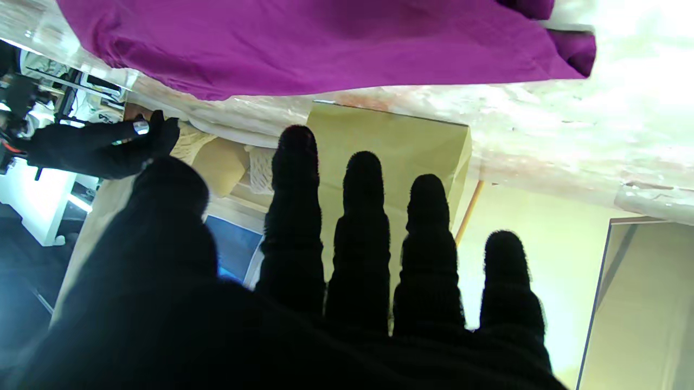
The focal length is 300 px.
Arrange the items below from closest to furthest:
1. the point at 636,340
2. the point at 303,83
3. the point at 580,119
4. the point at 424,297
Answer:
the point at 424,297, the point at 580,119, the point at 303,83, the point at 636,340

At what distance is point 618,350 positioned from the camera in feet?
1.845

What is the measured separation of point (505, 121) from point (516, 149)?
9.4 centimetres

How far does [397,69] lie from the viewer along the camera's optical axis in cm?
22.2

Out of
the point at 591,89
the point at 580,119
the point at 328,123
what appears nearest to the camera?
the point at 591,89

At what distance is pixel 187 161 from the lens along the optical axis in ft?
3.141

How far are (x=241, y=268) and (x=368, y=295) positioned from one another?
82.3 cm

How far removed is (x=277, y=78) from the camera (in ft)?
0.980

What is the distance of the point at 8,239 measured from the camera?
273.6cm

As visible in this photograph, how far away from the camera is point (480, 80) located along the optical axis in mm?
204

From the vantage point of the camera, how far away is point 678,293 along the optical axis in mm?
540

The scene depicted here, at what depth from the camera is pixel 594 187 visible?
44.1 centimetres

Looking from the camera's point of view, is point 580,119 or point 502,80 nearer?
point 502,80

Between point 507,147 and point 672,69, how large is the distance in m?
0.217

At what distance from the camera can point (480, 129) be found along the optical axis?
1.064ft

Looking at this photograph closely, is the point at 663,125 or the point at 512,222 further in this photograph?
the point at 512,222

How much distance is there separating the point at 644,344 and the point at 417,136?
630 mm

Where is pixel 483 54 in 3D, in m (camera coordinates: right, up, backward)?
(0.080, 0.081, -0.176)

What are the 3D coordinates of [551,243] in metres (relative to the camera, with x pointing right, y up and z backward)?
(0.435, -0.114, -0.636)

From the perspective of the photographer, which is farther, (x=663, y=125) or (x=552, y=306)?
(x=552, y=306)

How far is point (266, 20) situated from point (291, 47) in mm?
31

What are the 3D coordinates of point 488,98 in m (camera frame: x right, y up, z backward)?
(0.115, 0.077, -0.245)

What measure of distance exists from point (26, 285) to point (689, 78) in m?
4.038
